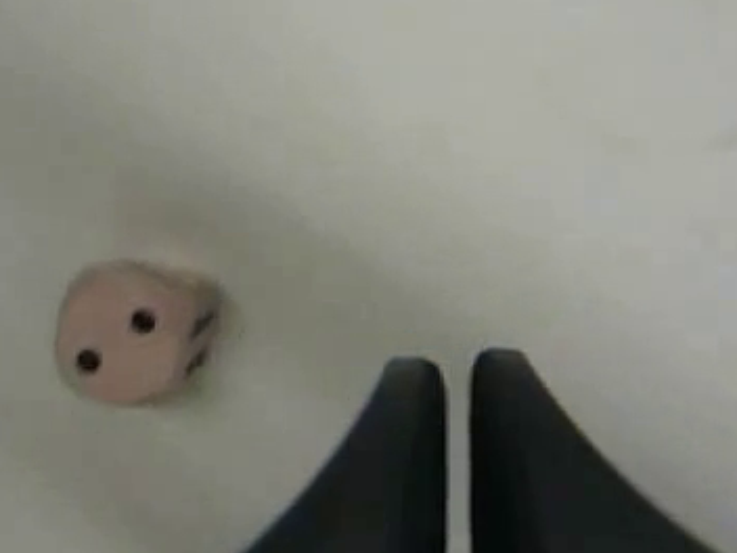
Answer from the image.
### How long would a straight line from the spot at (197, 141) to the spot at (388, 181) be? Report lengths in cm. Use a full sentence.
A straight line from the spot at (197, 141) to the spot at (388, 181) would be 4.9 centimetres long.

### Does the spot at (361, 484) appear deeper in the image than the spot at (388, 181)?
No.

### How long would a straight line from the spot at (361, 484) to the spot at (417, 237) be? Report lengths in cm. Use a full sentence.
The Euclidean distance from the spot at (361, 484) to the spot at (417, 237) measures 17.1 centimetres.

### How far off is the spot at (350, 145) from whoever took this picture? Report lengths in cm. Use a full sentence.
The spot at (350, 145) is at a depth of 25.4 centimetres.

